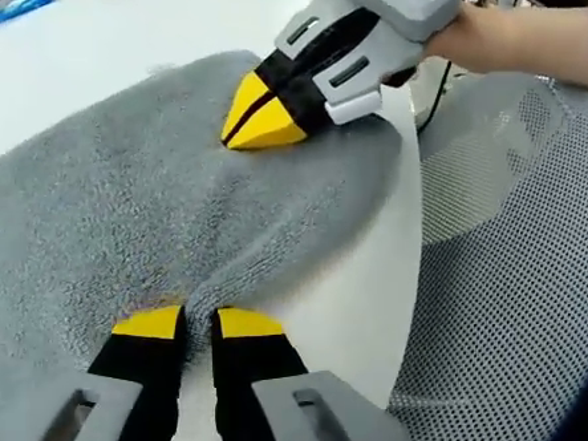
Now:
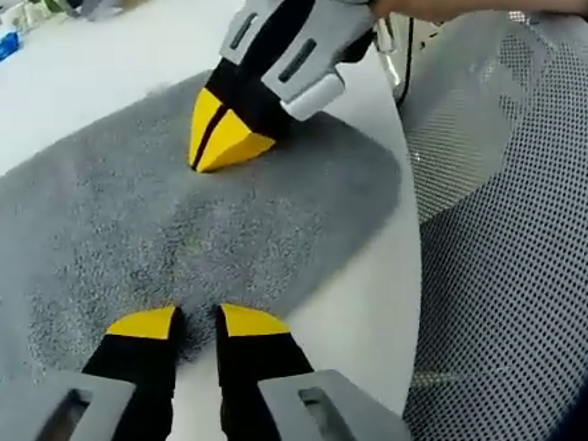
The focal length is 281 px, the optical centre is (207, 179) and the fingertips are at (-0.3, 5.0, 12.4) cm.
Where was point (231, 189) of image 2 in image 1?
[259, 170]
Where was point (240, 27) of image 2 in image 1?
[300, 26]
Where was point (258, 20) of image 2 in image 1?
[318, 24]
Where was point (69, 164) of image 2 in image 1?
[93, 130]
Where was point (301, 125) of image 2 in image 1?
[336, 126]
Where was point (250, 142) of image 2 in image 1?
[287, 131]
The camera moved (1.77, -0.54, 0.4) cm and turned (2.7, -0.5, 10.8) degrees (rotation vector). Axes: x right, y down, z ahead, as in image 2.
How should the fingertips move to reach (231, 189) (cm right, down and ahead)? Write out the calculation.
In image 1: (259, 170)
Lens distortion: small
Corrected for the turn = (259, 170) rotated by (-2.7, 0.5, -10.8) degrees = (260, 173)
Disparity in x = 260 - 231 = 29 px
Pixels from centre = 260 - 207 = 53 px
Depth = (focal length * move right - pixels from centre * move ahead) / disparity = (281 * 1.77 - 53 * 0.4) / 29 = (497.37 - 21.2) / 29 = 476.17 / 29 = 16.4 cm
Right of the camera = (x - centre x) * depth / focal length = (231 - 207) * 16.4 / 281 = 1.4 cm
Down from the camera = (y - centre y) * depth / focal length = (189 - 179) * 16.4 / 281 = 0.6 cm
From the fingertips = (right, down, depth) - fingertips = (1.4, 0.6, 16.4) - (-0.3, 5.0, 12.4) = (1.7, -4.4, 4.0) cm
Is that point where the fingertips would close? no
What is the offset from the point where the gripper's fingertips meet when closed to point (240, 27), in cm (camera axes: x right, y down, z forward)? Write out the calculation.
In image 1: (300, 26)
Lens distortion: too large to triangulate
Depth ~ 14.9 cm
Right of the camera ~ 2.0 cm
Down from the camera ~ -9.0 cm
From the fingertips = (right, down, depth) - fingertips = (2.0, -9.0, 14.9) - (-0.3, 5.0, 12.4) = (2.3, -14.0, 2.5) cm
Is that point where the fingertips would close? no
